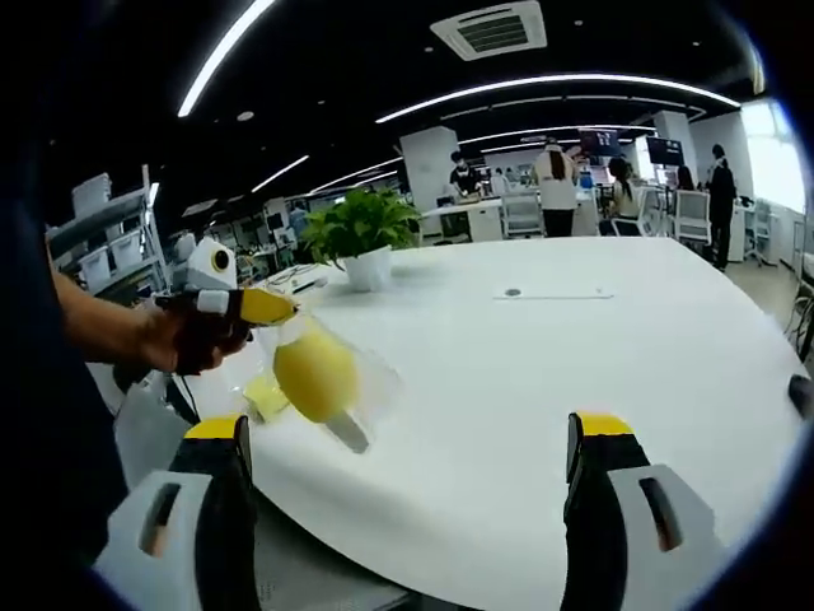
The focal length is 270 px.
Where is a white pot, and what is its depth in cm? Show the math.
Pixel: (369, 270)
Edge pixels: (349, 278), (389, 266)
Size in pixels = sqrt((389 - 349)**2 + (278 - 266)**2) = 42 px
Real size ~ 13.4 cm
Distance = focal length * real size / size in pixels = 270 * 13.4 / 42 = 86.1 cm
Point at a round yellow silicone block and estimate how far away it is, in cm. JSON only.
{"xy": [314, 369], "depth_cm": 18.1}
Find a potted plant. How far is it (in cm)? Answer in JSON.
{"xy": [358, 232], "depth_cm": 71.4}
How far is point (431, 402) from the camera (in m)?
0.346
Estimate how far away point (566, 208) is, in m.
2.315
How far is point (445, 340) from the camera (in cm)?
49.1
